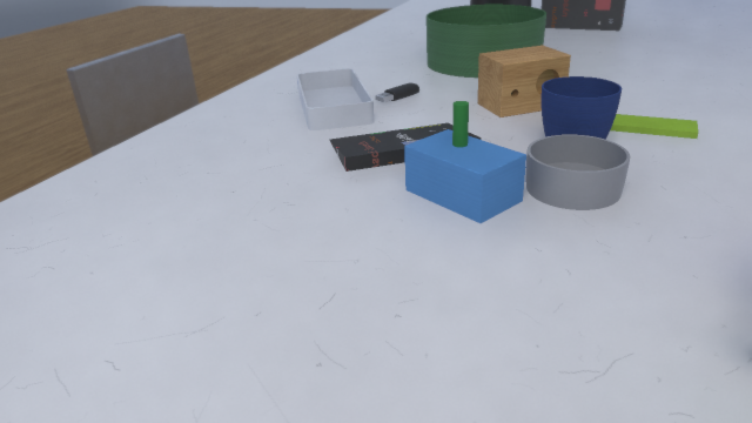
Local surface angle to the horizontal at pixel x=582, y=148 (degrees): 88
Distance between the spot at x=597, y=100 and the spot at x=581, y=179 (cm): 7.6
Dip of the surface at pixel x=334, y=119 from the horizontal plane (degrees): 90
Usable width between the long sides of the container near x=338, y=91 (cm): 5.2
